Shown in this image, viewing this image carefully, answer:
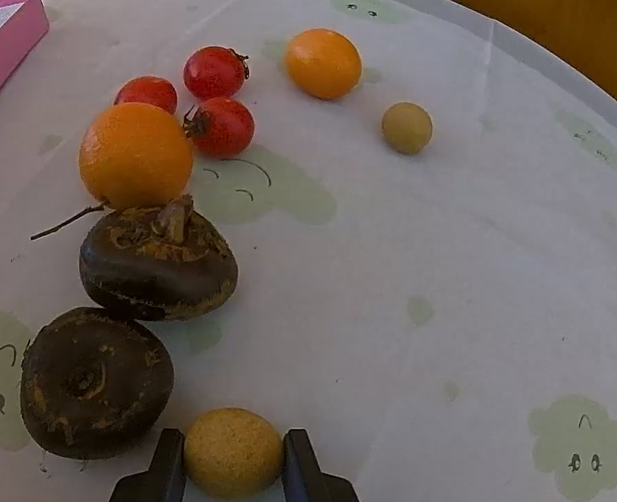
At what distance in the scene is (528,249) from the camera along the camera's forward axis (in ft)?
0.586

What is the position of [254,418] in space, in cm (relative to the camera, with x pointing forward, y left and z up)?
(10.7, 1.4, -4.5)

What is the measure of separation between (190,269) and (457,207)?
12.3cm

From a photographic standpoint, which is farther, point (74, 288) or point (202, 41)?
point (202, 41)

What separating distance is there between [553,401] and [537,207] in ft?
0.316

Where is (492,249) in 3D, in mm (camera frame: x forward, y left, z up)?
(173, -81, 3)

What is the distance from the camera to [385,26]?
0.256m

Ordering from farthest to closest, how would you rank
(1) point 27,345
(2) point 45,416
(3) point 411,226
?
(3) point 411,226 > (1) point 27,345 > (2) point 45,416

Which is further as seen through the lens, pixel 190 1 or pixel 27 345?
pixel 190 1

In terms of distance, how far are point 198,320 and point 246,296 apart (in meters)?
0.018

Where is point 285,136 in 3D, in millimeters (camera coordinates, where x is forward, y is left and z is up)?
(185, 9, 52)

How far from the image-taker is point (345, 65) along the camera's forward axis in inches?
7.39

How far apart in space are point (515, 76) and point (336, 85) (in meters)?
0.158

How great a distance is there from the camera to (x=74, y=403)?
0.301 ft

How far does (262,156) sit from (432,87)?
4.65 inches

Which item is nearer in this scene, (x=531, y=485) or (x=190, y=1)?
(x=531, y=485)

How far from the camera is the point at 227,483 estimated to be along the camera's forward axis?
0.095m

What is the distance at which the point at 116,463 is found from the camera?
0.346 ft

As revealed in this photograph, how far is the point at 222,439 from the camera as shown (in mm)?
99

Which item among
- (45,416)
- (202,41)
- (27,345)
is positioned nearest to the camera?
(45,416)

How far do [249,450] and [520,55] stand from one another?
334 mm

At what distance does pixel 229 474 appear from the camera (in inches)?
3.76

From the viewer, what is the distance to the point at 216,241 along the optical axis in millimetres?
128
